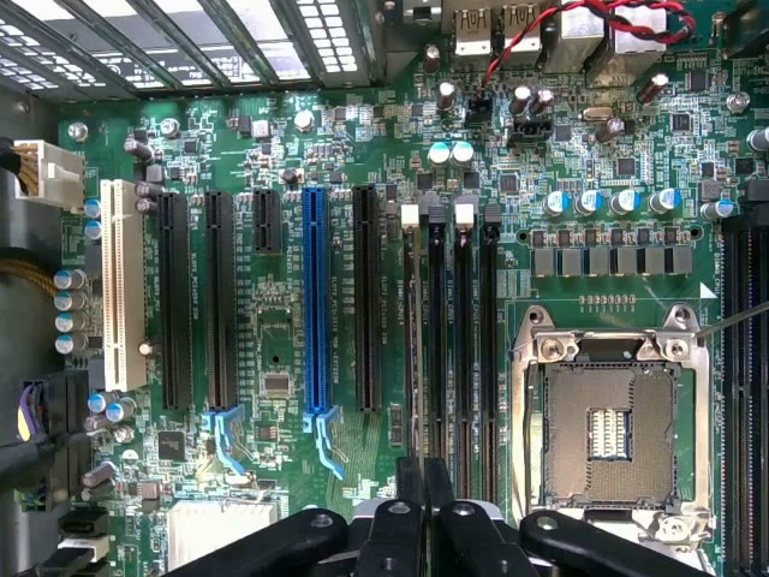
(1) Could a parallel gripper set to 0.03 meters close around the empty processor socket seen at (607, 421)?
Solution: No
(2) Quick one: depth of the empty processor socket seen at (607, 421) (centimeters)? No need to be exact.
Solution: 19 centimeters.
